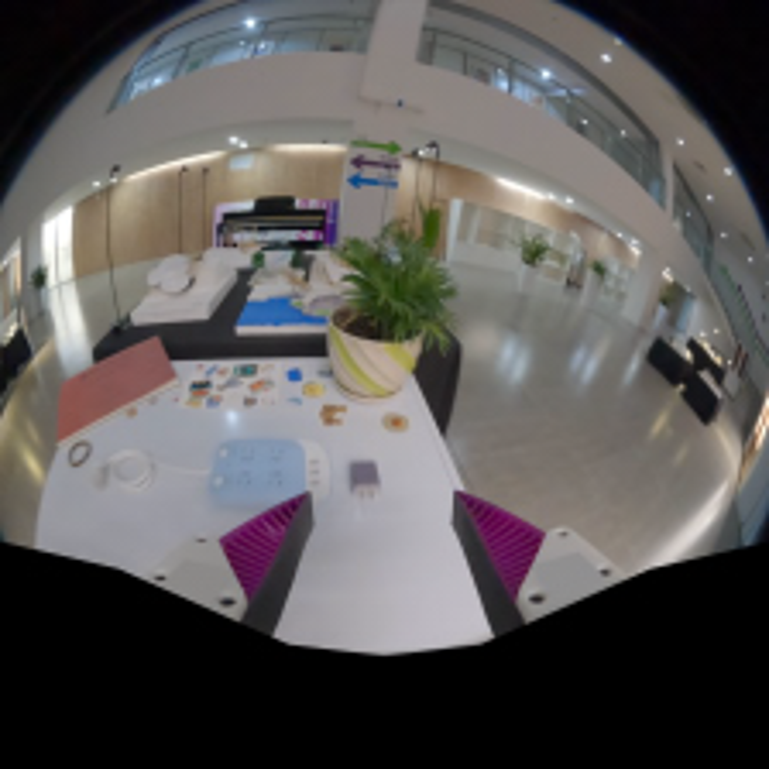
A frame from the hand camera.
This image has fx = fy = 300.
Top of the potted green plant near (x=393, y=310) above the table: 0.303 m
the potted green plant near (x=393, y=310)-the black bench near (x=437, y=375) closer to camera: the potted green plant
